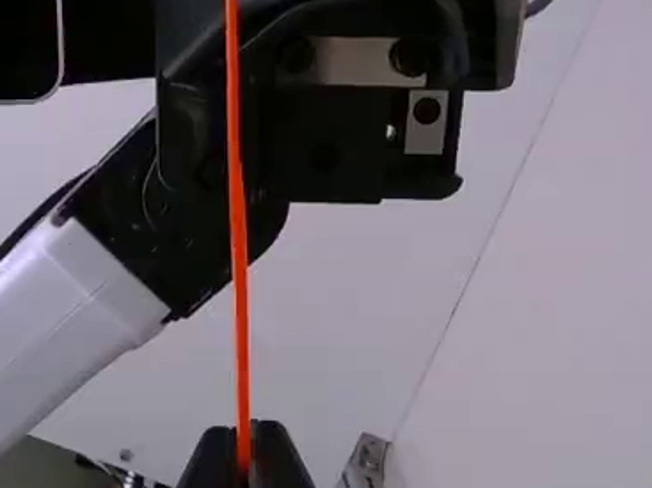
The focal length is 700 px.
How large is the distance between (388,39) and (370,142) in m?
0.030

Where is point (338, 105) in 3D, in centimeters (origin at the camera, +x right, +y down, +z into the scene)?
(0.2, -2.9, 14.7)

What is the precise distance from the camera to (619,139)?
0.669 meters

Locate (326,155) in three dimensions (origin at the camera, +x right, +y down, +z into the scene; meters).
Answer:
(0.000, -0.019, 0.151)

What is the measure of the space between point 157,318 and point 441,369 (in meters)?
0.634

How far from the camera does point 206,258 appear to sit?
22.6 cm

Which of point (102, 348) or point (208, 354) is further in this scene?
point (208, 354)

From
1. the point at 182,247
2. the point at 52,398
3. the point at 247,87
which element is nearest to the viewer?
the point at 247,87

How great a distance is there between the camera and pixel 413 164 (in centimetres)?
15.7

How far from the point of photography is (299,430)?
0.867 meters

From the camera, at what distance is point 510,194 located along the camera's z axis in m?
0.833

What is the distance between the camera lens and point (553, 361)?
2.079 feet

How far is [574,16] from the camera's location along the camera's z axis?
0.804 metres

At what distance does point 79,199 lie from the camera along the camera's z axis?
0.219 metres

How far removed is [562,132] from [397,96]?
66.9 centimetres

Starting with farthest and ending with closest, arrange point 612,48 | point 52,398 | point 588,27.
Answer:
point 588,27 > point 612,48 > point 52,398

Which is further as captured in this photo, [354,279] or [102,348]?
[354,279]

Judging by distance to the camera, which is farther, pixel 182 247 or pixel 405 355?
pixel 405 355

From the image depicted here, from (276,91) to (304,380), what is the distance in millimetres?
740

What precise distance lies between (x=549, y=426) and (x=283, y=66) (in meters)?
0.547

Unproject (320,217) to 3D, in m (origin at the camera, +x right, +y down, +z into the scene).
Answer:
(-0.008, -0.031, 0.814)

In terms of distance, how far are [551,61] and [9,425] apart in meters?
0.724

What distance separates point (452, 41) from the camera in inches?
4.48
